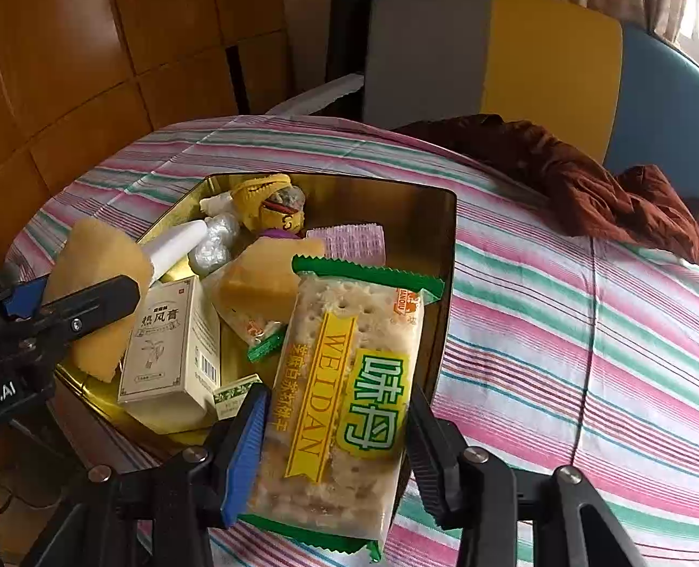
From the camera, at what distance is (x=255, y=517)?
0.283ft

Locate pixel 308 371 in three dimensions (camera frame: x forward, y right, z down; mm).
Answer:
(109, -14, 29)

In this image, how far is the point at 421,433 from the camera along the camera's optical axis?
0.291 ft

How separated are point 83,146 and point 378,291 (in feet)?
3.215

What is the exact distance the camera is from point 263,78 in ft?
3.711

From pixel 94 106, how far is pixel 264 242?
87.5 cm

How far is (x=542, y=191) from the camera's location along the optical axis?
0.357 metres

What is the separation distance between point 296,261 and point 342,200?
20.8cm

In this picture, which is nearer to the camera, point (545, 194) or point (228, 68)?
point (545, 194)

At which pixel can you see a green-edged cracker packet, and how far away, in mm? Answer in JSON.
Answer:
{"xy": [342, 400], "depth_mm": 103}

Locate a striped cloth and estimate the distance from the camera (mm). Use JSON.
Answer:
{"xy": [585, 357], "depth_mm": 218}

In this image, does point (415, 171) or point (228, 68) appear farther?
point (228, 68)

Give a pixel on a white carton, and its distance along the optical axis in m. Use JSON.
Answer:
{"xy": [169, 341], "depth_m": 0.181}

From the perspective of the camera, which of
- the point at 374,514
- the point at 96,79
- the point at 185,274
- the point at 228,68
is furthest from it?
the point at 228,68

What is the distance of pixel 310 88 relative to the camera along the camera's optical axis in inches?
51.97

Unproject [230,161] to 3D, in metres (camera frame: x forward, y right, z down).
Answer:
(0.482, -0.188, -0.197)

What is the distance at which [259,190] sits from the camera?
301 mm

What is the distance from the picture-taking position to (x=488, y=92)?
2.462 ft

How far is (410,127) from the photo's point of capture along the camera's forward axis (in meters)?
0.701

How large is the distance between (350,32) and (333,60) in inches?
5.03
